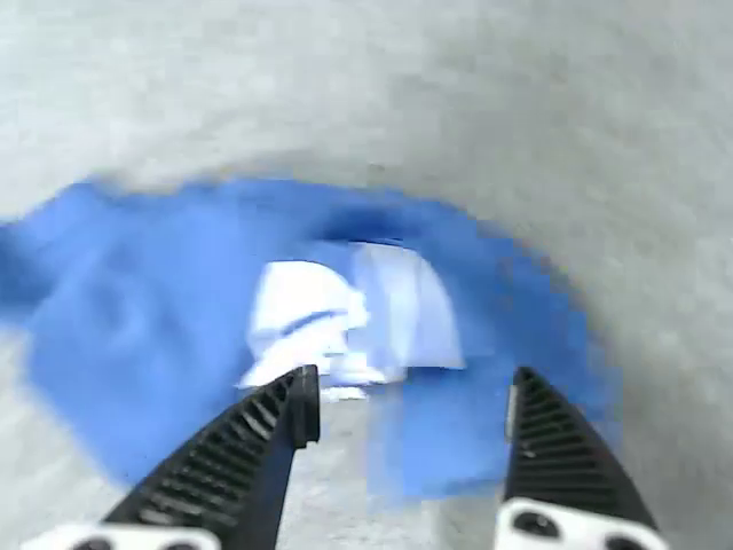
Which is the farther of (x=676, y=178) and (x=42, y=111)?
(x=42, y=111)

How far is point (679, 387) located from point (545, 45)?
0.538 feet

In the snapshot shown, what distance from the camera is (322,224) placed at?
25.3 cm

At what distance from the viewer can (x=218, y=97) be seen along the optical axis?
0.258 m

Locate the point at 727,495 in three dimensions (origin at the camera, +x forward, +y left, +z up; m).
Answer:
(0.233, -0.169, -0.101)

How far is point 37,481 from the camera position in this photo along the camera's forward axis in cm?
29.2

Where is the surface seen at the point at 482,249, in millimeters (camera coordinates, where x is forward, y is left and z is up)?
(242, -60, 10)

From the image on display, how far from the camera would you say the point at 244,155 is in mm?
259

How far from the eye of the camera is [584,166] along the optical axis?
0.769 ft

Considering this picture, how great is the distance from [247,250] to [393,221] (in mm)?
74

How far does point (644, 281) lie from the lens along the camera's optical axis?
234mm

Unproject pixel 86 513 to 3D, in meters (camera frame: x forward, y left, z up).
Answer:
(0.287, 0.147, -0.134)

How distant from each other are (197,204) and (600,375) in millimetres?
210

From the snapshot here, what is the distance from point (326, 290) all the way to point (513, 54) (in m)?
0.137

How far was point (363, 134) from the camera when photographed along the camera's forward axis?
0.249m

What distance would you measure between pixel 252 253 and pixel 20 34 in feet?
0.565

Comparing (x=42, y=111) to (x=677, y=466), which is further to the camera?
(x=42, y=111)

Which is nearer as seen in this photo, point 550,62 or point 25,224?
point 550,62

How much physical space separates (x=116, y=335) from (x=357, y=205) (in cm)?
14.4

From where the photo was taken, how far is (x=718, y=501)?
0.234 metres

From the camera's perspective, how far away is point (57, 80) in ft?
0.897
